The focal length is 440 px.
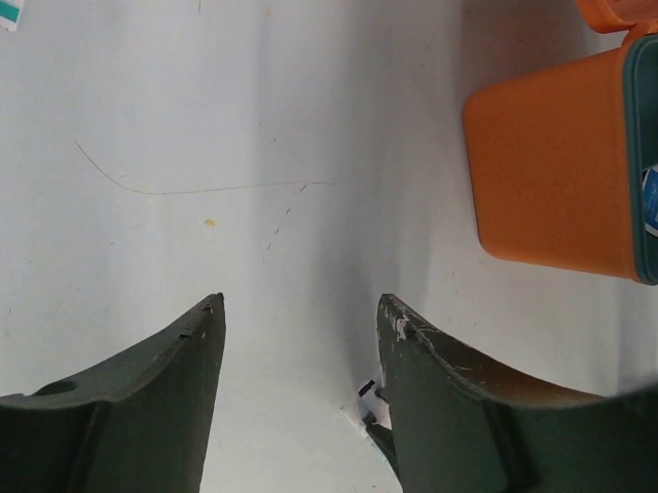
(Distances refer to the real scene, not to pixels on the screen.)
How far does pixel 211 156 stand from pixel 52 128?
85mm

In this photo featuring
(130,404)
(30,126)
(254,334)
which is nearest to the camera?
(130,404)

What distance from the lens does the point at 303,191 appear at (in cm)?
30.2

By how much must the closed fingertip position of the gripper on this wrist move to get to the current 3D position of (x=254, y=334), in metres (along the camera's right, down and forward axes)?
(-0.040, 0.039, 0.143)

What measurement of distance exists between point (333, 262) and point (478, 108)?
0.569 ft

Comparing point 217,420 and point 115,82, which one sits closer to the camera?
point 115,82

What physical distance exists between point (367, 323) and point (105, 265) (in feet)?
0.63

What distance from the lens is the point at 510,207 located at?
360 mm

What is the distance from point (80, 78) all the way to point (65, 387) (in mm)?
209

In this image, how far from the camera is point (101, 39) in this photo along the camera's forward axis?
0.23 meters

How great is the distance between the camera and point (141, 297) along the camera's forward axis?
0.25 metres

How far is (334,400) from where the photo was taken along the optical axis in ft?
1.09

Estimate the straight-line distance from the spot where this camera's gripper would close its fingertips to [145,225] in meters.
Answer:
0.14

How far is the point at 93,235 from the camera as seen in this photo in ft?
0.77

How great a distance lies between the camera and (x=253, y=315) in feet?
0.95

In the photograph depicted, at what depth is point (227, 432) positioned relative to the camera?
287mm

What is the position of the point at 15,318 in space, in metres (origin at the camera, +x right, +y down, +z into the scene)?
(-0.162, 0.038, 0.218)

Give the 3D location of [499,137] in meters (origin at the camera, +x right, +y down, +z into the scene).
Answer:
(0.131, -0.085, 0.350)

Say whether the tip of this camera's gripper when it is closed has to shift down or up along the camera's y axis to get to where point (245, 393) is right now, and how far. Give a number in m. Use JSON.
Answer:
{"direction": "down", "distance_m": 0.079}

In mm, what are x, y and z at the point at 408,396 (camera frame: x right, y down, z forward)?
(18, 35, 105)

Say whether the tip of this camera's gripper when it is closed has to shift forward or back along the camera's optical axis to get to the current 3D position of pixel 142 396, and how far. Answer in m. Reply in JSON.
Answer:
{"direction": "back", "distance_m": 0.078}

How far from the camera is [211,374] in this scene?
0.401 feet

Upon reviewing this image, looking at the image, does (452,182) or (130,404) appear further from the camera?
(452,182)

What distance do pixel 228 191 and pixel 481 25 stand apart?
0.878 ft

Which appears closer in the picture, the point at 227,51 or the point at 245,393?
the point at 227,51

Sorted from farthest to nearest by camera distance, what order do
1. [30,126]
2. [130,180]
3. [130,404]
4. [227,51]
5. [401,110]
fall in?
[401,110]
[227,51]
[130,180]
[30,126]
[130,404]

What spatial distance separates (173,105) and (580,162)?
262 millimetres
